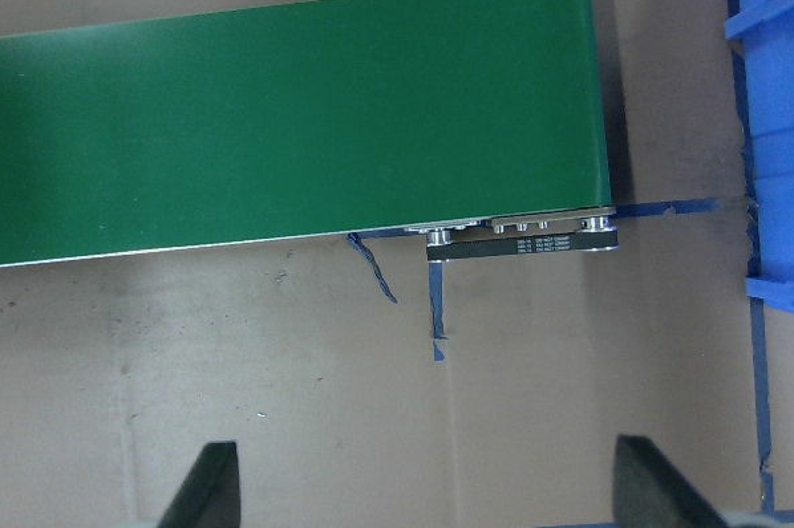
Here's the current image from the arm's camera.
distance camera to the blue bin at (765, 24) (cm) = 40.7
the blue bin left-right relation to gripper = right
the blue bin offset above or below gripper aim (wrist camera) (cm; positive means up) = +17.2
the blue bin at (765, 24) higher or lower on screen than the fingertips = higher
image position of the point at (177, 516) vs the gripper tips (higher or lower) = lower
